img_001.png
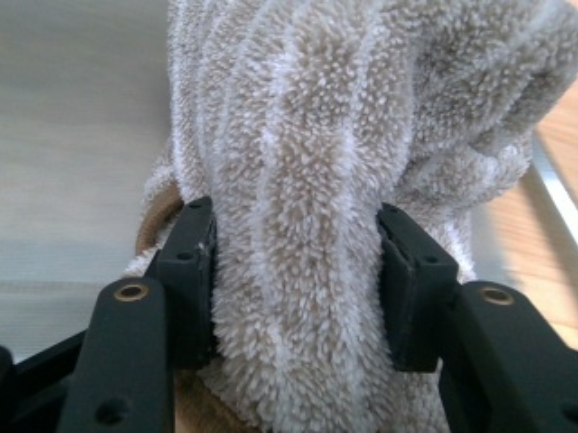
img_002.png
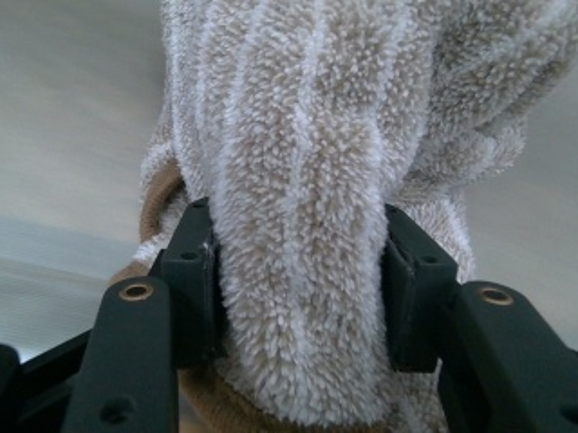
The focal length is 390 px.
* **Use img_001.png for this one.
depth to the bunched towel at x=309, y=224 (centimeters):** 7.6
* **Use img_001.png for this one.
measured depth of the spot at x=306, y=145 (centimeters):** 7.7
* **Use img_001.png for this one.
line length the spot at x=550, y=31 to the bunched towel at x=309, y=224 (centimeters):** 6.0
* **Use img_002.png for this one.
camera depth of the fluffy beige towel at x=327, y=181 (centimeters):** 7.4
